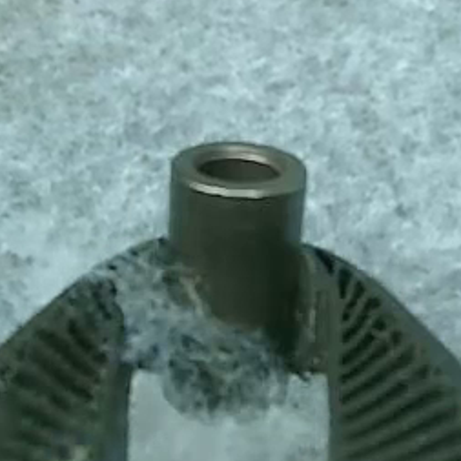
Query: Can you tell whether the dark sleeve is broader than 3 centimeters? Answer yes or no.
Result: no
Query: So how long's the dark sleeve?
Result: The length of the dark sleeve is about 2.5 centimeters.
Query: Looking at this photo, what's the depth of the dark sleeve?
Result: The dark sleeve appears at a camera distance of 10.2 centimeters.
